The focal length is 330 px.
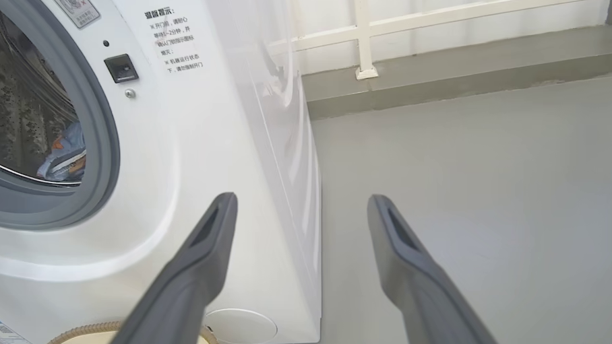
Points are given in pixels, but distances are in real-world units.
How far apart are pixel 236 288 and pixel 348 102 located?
769 mm

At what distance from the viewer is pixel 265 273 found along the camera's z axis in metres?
0.384

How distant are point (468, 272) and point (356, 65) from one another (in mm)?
765

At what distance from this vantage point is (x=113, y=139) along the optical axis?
30.9 cm

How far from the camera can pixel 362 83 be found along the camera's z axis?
1061 mm

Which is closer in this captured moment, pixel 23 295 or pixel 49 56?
pixel 49 56

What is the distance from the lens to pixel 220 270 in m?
0.083

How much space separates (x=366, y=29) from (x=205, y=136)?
2.755 feet

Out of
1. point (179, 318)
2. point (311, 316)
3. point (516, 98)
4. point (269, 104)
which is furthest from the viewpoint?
point (516, 98)

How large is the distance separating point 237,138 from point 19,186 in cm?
36.5

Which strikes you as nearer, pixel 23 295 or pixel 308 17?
pixel 23 295

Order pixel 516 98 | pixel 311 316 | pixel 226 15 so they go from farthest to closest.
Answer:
pixel 516 98 → pixel 311 316 → pixel 226 15

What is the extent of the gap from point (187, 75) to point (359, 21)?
32.82 inches

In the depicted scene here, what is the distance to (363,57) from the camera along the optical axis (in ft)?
3.341

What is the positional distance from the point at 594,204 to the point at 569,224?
0.074 meters

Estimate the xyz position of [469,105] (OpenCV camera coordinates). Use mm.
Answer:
(483, -198, 982)

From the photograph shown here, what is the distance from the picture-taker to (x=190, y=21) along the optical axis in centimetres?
22.3

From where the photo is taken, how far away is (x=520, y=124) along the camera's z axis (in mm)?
850

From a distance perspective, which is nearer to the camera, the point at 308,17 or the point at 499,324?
the point at 499,324

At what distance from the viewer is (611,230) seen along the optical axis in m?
0.546

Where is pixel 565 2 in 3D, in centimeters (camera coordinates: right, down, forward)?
(76.5, -50.0, 94.1)

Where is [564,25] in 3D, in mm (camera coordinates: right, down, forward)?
(857, -484, 1067)

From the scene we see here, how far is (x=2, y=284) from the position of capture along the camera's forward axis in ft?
1.432
